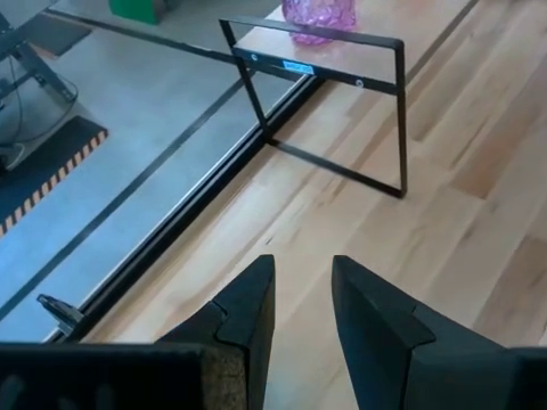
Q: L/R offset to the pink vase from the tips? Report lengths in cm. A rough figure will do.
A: right: 4 centimeters
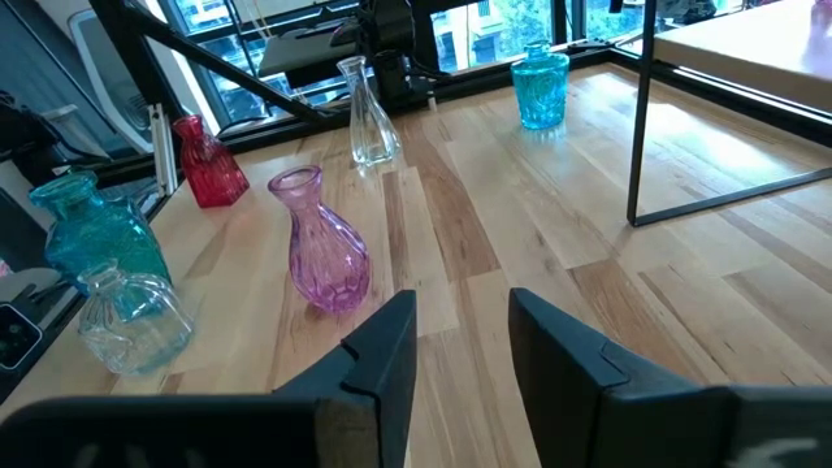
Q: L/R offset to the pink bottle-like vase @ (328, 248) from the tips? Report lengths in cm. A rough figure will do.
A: left: 8 centimeters
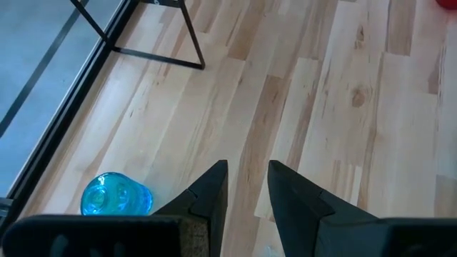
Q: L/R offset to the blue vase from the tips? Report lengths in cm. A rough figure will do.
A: left: 15 centimeters
